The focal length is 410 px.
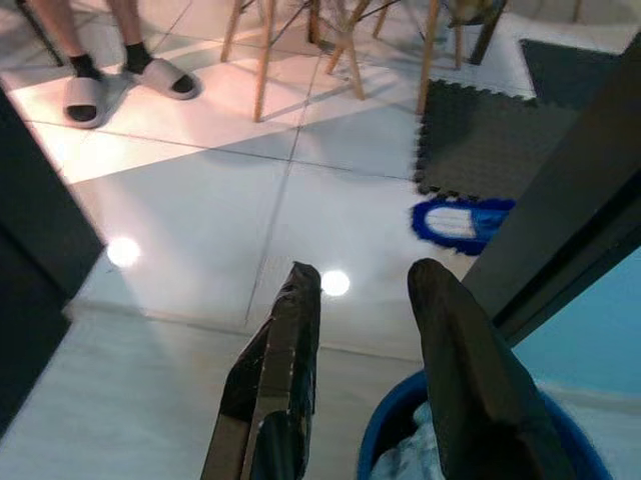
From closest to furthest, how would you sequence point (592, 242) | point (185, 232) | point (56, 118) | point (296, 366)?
point (296, 366)
point (592, 242)
point (185, 232)
point (56, 118)

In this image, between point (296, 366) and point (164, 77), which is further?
point (164, 77)

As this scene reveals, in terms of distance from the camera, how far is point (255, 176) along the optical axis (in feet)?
3.593

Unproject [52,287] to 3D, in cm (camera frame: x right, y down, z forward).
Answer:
(-50.9, 8.2, 78.6)

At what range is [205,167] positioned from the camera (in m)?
1.101

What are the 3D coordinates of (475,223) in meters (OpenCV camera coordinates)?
(0.380, -0.051, 1.039)

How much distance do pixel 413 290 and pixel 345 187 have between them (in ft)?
3.299

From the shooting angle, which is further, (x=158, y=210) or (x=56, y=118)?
(x=56, y=118)

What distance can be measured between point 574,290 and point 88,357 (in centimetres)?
82.0

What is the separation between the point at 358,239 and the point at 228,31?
0.834 metres

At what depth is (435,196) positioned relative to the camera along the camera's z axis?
1.093 m

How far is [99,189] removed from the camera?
40.47 inches

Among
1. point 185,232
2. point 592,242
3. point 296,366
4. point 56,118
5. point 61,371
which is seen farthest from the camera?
point 56,118

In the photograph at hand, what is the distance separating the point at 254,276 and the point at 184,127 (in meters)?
0.548

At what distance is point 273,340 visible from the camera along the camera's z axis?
0.072 meters

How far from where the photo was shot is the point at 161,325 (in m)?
0.840

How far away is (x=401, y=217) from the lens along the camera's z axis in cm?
105.0

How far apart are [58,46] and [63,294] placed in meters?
0.969

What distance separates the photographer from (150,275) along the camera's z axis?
0.901 meters

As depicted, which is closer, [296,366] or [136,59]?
[296,366]

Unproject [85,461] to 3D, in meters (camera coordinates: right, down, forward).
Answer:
(-0.390, 0.358, 0.691)

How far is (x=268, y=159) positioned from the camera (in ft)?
3.738

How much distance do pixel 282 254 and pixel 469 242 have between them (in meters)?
0.447
